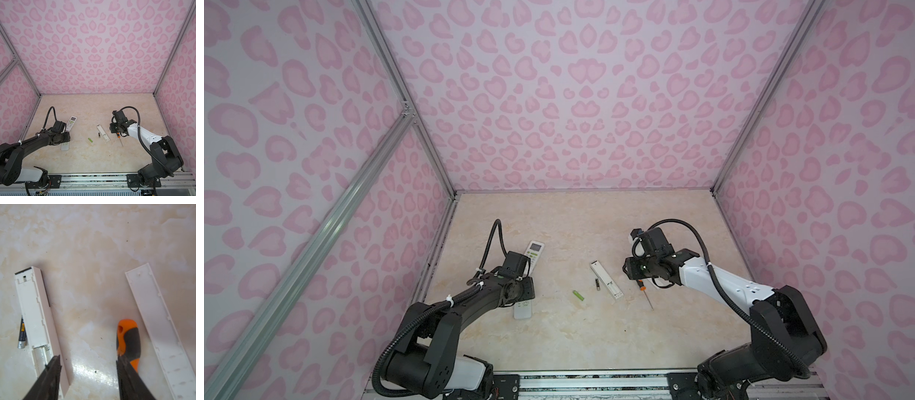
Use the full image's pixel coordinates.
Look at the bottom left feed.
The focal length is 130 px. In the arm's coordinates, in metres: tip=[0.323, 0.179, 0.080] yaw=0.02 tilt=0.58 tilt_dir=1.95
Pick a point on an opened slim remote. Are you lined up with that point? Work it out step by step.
Opened slim remote: at (39, 317)
Spot straight below the gripper: (98, 336)
Gap right in the picture ~ -0.068 m
Gap up in the picture ~ 0.023 m
Picture right, in the arm's axes = (cos(yaw), sin(yaw)) = (cos(0.02), sin(0.02)) = (1.000, 0.020)
Picture up, in the arm's axes = (-sin(yaw), cos(yaw)) = (-0.020, 1.000)
Move = gap right * picture right + gap up * picture up = -0.068 * (1.000, 0.020) + 0.023 * (-0.020, 1.000) = (-0.068, 0.022) m
Goal = tip + move = (0.323, 0.179) + (-0.068, 0.022) = (0.255, 0.201) m
Length of the move = sqrt((-0.068)**2 + 0.022**2) = 0.071 m
Lined up (within 0.02 m)? 0.071 >= 0.02, so no
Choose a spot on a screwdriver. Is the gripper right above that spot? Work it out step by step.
Screwdriver: at (128, 339)
Spot straight below the gripper: (98, 336)
Gap right in the picture ~ 0.034 m
Gap up in the picture ~ 0.005 m, ignoring height (the point only appears below the landing spot because of the viewpoint)
Picture right, in the arm's axes = (cos(yaw), sin(yaw)) = (cos(0.02), sin(0.02)) = (1.000, 0.020)
Picture up, in the arm's axes = (-sin(yaw), cos(yaw)) = (-0.020, 1.000)
Move = gap right * picture right + gap up * picture up = 0.034 * (1.000, 0.020) + 0.005 * (-0.020, 1.000) = (0.034, 0.006) m
Goal = tip + move = (0.323, 0.179) + (0.034, 0.006) = (0.357, 0.185) m
Length of the move = sqrt(0.034**2 + 0.006**2) = 0.035 m
Lined up (within 0.02 m)? 0.035 >= 0.02, so no
